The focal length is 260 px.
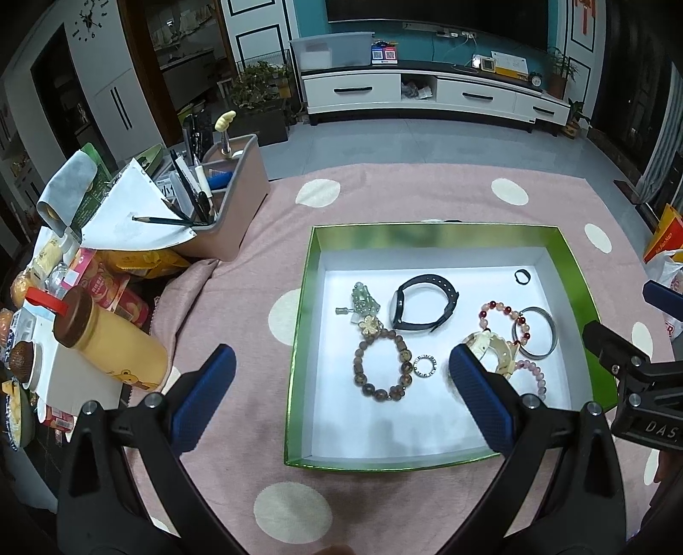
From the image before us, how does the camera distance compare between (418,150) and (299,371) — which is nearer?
(299,371)

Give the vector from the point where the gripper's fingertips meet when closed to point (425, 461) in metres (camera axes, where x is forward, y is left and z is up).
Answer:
(0.011, -0.059, -0.100)

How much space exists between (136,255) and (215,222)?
4.39 inches

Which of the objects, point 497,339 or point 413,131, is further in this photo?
point 413,131

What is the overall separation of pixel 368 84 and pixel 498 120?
3.244ft

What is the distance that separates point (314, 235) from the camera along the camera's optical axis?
244 mm

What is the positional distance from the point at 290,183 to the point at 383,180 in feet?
0.50

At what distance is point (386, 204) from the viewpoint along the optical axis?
14.39 inches

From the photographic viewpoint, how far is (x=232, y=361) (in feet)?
0.33

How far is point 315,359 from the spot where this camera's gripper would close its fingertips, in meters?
0.11

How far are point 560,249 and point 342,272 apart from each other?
0.838 feet

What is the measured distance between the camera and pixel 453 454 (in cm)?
15.8

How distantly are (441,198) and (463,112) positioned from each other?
1613 millimetres

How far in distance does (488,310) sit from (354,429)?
18.4 cm

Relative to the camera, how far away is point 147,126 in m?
1.65

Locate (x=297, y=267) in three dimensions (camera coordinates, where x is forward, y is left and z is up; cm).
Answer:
(31.4, 5.4, 0.4)

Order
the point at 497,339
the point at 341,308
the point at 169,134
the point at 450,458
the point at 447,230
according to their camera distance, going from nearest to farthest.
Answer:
the point at 450,458, the point at 497,339, the point at 447,230, the point at 341,308, the point at 169,134

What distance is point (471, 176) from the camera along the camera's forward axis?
15.38 inches

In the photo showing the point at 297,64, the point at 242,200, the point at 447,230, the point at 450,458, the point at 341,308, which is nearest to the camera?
the point at 450,458

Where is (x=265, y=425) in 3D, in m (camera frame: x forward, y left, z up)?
(0.207, 0.071, -0.145)

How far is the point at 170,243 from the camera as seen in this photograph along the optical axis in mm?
254

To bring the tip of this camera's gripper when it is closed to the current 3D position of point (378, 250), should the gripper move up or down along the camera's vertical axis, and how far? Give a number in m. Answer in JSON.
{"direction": "up", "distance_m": 0.055}

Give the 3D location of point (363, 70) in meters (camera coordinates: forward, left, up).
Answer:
(1.225, -0.130, 1.193)

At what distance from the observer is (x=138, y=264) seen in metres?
0.24

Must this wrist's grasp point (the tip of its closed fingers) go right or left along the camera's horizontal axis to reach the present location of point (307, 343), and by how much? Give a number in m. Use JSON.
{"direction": "left", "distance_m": 0.028}

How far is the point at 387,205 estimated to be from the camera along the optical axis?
1.190 ft

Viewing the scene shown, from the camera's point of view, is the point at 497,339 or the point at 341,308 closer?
the point at 497,339
